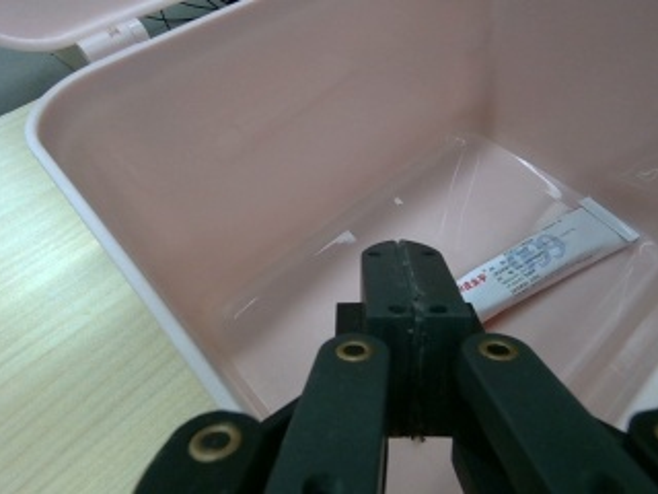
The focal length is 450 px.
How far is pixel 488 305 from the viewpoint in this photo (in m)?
0.208

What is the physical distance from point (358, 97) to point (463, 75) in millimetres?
72

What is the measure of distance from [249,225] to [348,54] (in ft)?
0.306

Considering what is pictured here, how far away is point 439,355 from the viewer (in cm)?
7.9

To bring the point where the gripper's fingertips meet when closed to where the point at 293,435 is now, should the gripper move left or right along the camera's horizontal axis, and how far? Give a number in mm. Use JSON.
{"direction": "left", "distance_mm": 22}

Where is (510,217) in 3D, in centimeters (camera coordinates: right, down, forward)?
(10.3, -1.7, 24.5)

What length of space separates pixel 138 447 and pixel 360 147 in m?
0.180

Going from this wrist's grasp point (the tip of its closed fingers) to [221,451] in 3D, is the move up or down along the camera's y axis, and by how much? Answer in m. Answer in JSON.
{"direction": "down", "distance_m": 0.018}

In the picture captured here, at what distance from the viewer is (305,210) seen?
24.2cm

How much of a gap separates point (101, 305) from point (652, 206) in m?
0.291

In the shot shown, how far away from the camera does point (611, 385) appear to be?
184mm

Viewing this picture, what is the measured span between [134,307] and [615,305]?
24.3 centimetres

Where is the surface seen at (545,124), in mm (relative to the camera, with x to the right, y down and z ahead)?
(119, -67, 236)

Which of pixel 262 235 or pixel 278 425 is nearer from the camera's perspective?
pixel 278 425

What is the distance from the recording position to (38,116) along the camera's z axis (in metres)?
0.133

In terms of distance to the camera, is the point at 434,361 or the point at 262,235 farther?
the point at 262,235

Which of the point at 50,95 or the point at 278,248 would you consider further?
the point at 278,248

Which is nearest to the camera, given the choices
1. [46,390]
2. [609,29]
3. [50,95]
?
[50,95]

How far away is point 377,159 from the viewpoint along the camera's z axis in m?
0.264

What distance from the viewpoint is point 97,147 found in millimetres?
150

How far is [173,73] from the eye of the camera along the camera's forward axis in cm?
15.7

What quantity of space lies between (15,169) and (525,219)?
0.338m

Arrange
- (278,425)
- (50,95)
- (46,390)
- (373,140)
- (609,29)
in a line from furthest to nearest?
1. (373,140)
2. (46,390)
3. (609,29)
4. (50,95)
5. (278,425)

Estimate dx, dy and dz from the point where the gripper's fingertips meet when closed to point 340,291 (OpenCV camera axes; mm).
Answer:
(-12, 15, 115)

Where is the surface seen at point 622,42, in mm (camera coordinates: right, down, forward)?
(126, -88, 182)

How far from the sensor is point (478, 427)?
0.069 m

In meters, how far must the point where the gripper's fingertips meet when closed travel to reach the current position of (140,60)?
0.109
